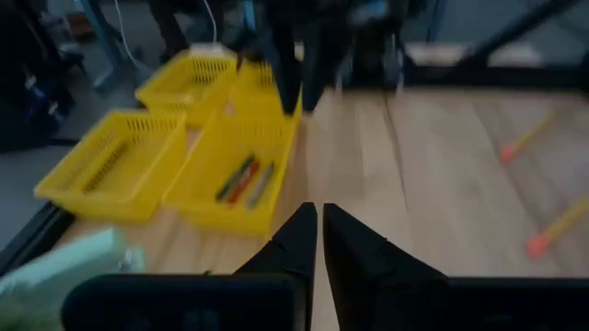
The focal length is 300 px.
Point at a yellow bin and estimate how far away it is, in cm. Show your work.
Pixel: (107, 182)
Opposite edges: (85, 216), (145, 113)
Apparent span = √((145 − 85)² + (216 − 113)²) = 119 px
True span ≈ 15.1 cm
Depth = focal length × true span / apparent span = 300 × 15.1 / 119 = 38.1 cm
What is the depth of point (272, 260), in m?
0.07
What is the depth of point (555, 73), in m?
0.52
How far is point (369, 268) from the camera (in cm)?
6.2
